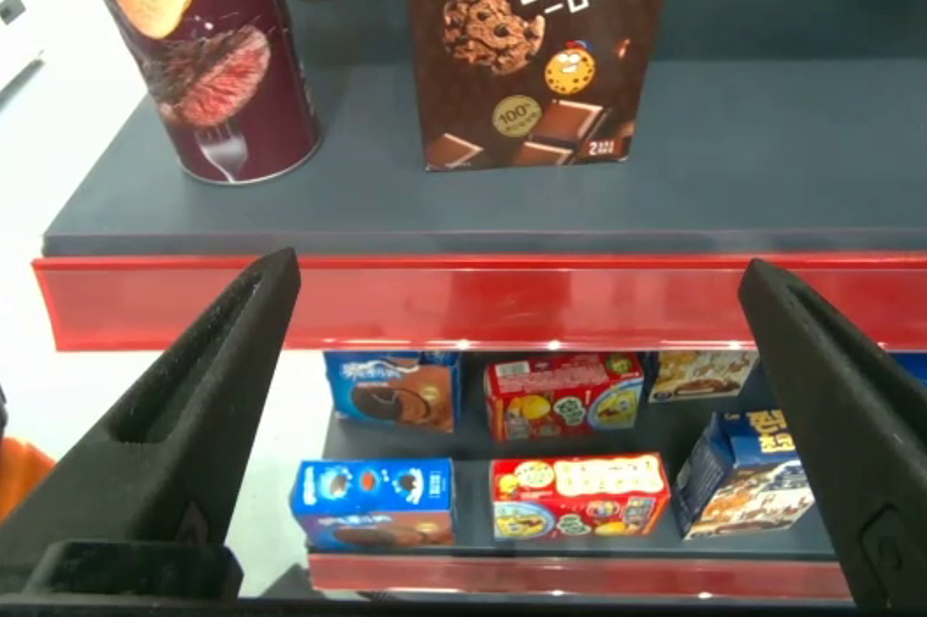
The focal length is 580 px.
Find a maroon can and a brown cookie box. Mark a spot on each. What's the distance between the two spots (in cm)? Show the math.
Maroon can: at (204, 30), depth ≈ 19.4 cm
Brown cookie box: at (479, 64), depth ≈ 20.7 cm
Gap in the image plane ≈ 9.4 cm
Depth gap = 20.7 - 19.4 = 1.3 cm
Straight-line distance = √(gap in the image plane² + depth gap²) = √(9.4² + 1.3²) = 9.5 cm
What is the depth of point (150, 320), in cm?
23.9
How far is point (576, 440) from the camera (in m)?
0.553
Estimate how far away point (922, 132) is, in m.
0.248
